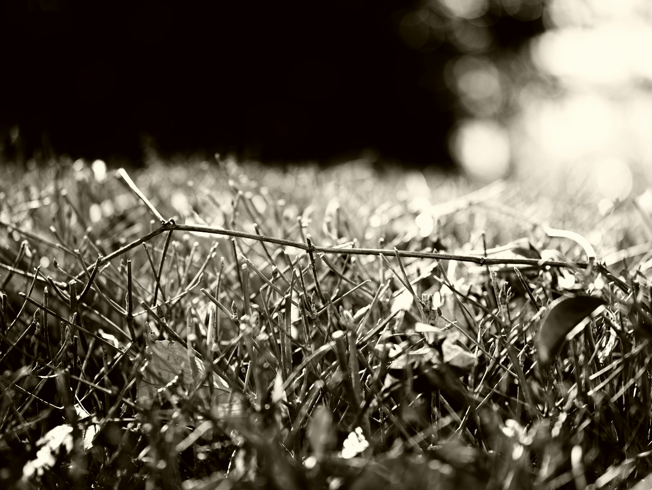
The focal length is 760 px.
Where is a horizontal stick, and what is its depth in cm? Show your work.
Position in the image: (377, 250)
Edges: (159, 230), (586, 266)
Size in the image = √((586 − 159)² + (266 − 230)²) = 429 px
Physical size ≈ 19.6 cm
Depth = focal length × physical size / size in the image = 760 × 19.6 / 429 = 34.7 cm
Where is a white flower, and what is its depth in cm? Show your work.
Position in the image: (49, 450)
Edges: (25, 479), (71, 425)
Size in the image = √((71 − 25)² + (479 − 425)²) = 71 px
Physical size ≈ 2.8 cm
Depth = focal length × physical size / size in the image = 760 × 2.8 / 71 = 30.0 cm
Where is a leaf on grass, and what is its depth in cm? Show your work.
Position in the image: (172, 368)
Edges: (145, 366), (229, 389)
Size in the image = √((229 − 145)² + (389 − 366)²) = 87 px
Physical size ≈ 3.9 cm
Depth = focal length × physical size / size in the image = 760 × 3.9 / 87 = 34.1 cm
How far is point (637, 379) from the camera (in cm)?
32.0
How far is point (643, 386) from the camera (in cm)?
31.8
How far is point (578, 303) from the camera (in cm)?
30.9
